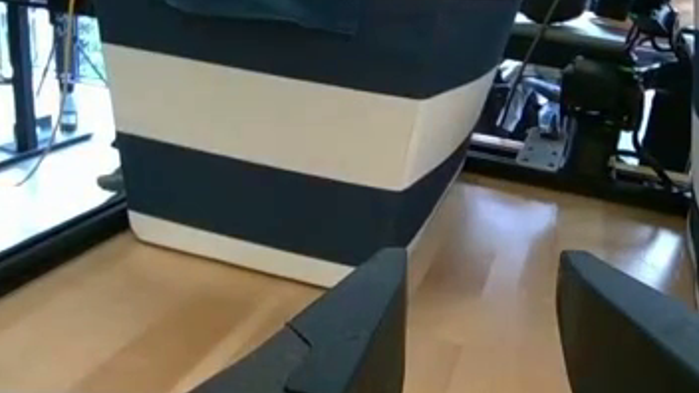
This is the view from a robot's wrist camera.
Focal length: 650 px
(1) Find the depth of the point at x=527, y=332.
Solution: It's about 0.453 m away.
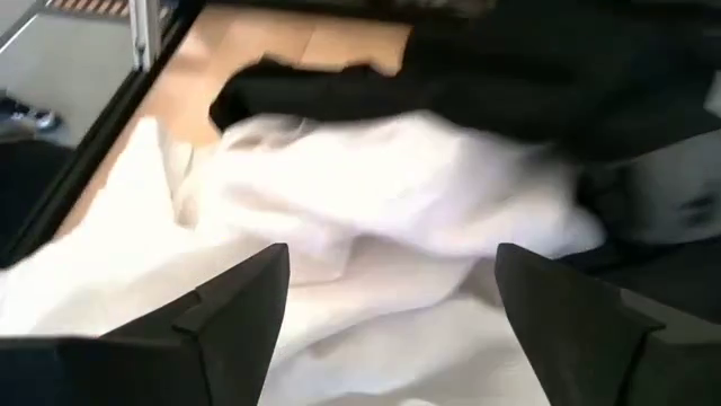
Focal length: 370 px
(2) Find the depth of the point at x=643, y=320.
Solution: It's about 0.062 m away.
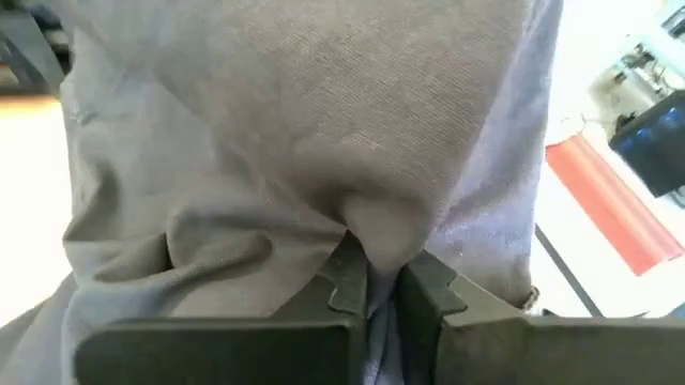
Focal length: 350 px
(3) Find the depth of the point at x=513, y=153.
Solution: It's about 0.106 m away.
